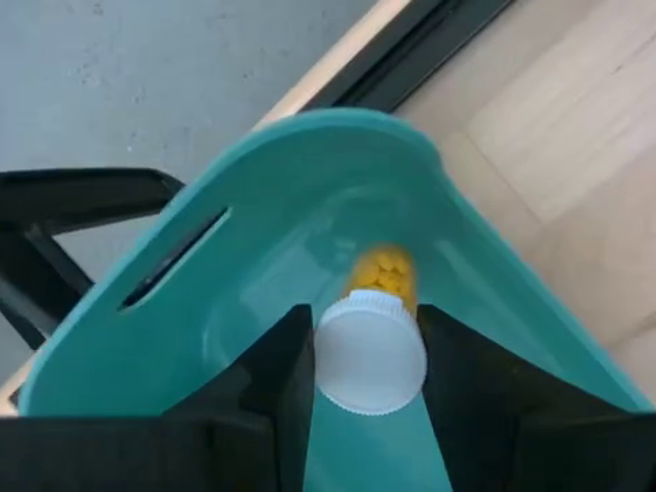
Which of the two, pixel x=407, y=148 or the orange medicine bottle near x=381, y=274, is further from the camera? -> The orange medicine bottle near x=381, y=274
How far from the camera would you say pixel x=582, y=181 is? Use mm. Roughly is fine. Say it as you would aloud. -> One hundred forty-eight millimetres
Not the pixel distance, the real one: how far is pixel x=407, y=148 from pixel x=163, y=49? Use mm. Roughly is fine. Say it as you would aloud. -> One thousand one hundred seventeen millimetres
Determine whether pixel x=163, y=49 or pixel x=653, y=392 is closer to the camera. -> Pixel x=653, y=392
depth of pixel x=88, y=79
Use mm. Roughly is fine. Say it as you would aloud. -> One thousand ninety-seven millimetres
